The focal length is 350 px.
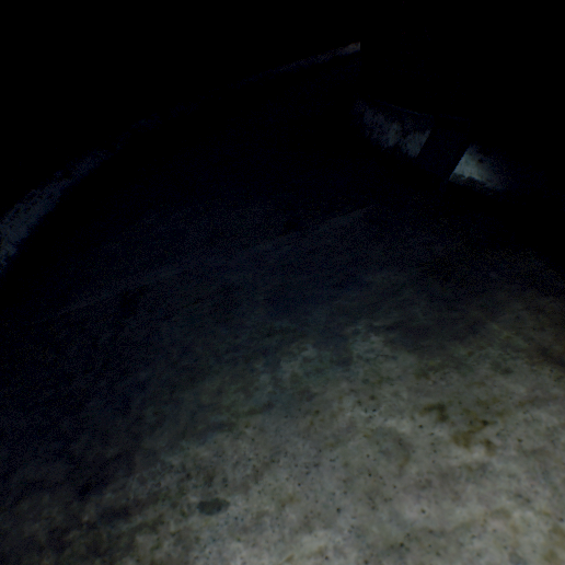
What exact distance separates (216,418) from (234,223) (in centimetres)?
76

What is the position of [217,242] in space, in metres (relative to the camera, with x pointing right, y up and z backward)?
(-0.22, 0.13, -1.15)

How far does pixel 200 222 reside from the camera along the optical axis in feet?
4.26

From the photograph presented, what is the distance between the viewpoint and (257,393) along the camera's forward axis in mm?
656

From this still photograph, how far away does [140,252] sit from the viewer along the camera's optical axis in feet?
3.94

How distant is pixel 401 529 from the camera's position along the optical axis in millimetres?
459

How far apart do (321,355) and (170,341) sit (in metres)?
0.36

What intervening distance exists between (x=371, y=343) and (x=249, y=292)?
34 cm

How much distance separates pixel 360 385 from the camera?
2.07 feet

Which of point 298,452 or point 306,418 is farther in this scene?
point 306,418

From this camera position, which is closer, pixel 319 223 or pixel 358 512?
pixel 358 512

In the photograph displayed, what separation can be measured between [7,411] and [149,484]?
0.42m

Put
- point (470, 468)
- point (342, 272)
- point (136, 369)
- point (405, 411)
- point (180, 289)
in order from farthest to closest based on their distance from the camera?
1. point (180, 289)
2. point (342, 272)
3. point (136, 369)
4. point (405, 411)
5. point (470, 468)

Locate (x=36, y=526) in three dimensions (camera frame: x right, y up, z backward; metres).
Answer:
(-0.39, -0.38, -0.53)

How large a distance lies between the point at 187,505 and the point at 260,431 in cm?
15

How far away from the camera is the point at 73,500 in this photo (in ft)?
1.81

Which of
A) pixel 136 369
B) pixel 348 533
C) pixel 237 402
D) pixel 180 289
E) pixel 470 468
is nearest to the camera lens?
pixel 348 533

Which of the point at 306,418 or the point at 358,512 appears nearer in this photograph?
the point at 358,512

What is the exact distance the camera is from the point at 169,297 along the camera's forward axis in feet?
3.13

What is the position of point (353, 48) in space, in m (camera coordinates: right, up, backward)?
(0.78, 2.64, -3.97)

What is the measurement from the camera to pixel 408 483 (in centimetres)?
50

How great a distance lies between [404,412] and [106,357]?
65 cm

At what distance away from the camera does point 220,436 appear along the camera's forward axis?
1.97ft
